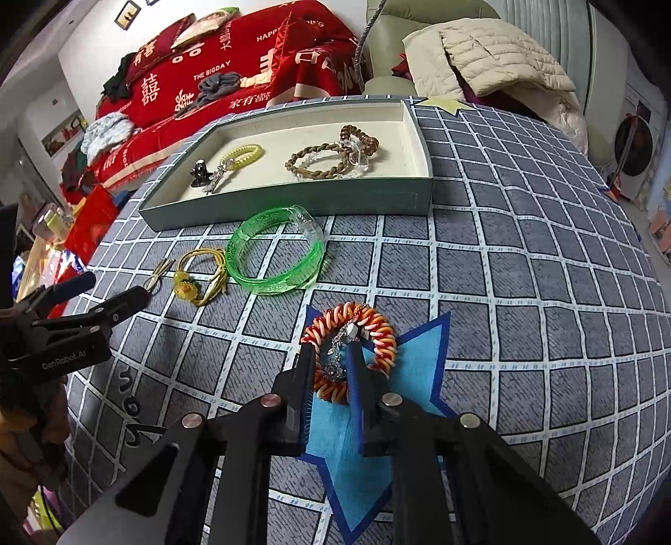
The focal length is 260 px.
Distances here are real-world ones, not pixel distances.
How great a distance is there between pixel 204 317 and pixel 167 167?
13.64 inches

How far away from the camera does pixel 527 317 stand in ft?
0.420

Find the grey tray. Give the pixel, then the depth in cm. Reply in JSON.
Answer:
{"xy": [294, 201], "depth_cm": 19.2}

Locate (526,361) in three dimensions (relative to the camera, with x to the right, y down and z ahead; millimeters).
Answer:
(118, 44, 115)

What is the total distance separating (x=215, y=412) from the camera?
13.1 centimetres

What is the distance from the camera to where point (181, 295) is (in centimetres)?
17.1

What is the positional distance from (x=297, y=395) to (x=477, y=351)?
10.4 cm

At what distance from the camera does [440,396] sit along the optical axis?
11.8 cm

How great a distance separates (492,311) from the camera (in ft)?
0.447

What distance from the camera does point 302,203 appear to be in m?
0.194

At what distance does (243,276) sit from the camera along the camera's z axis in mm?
168

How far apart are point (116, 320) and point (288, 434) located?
0.151m

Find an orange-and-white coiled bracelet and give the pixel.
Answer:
(369, 325)

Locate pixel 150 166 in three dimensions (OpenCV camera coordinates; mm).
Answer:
(-1045, -703, 1125)

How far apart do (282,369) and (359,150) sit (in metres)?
0.206

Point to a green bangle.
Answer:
(275, 261)

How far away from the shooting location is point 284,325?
157 mm

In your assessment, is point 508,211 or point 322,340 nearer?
point 322,340

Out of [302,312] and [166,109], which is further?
[166,109]

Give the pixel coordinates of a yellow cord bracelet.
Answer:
(196,281)
